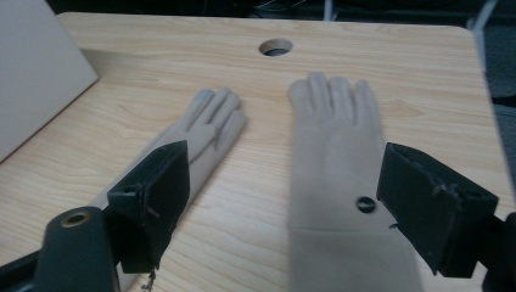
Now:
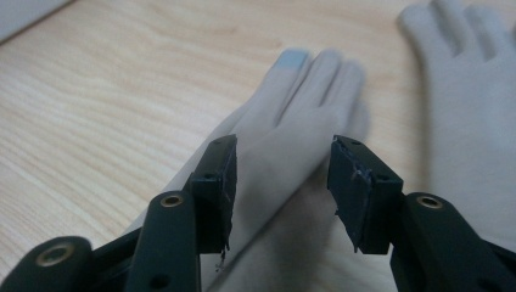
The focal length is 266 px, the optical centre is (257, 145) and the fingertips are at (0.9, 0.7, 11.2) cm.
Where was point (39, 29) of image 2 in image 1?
[39, 138]
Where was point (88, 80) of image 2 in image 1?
[78, 171]
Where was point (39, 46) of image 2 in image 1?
[41, 151]
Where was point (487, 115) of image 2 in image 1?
[325, 156]
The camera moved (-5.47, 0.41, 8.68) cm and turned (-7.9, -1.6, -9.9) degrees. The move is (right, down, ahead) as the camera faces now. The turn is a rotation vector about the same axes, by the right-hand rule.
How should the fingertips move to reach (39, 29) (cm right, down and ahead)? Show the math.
In image 1: (39, 138)
Lens distortion: small
With the camera's turn undone = (39, 138) rotated by (7.9, 1.6, 9.9) degrees = (54, 65)
Parallax in y = 65 - 29 = 36 px
Pixels from centre = 65 - 145 = -80 px
Depth = (focal length × move down - pixels from centre × move ahead) / parallax = (266 × 0.41 - (-80) × 8.68) / 36 = (109.06 - (-694.4)) / 36 = 803.46 / 36 = 22.3 cm
Right of the camera ≈ -18.5 cm
Down from the camera ≈ -9.8 cm
Offset = (right, down, depth) - fingertips = (-18.5, -9.8, 22.3) - (0.9, 0.7, 11.2) = (-19.4, -10.5, 11.1) cm
Between the fingers? no
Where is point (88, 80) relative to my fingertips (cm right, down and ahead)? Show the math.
In image 1: (78, 171)
Lens distortion: small
With the camera's turn undone = (78, 171) rotated by (7.9, 1.6, 9.9) degrees = (89, 104)
Parallax in y = 104 - 80 = 24 px
Pixels from centre = 104 - 145 = -41 px
Depth = (focal length × move down - pixels from centre × move ahead) / parallax = (266 × 0.41 - (-41) × 8.68) / 24 = (109.06 - (-355.88)) / 24 = 464.94 / 24 = 19.4 cm
Right of the camera ≈ -12.5 cm
Down from the camera ≈ -4.8 cm
Offset = (right, down, depth) - fingertips = (-12.5, -4.8, 19.4) - (0.9, 0.7, 11.2) = (-13.4, -5.5, 8.2) cm
Between the fingers? no
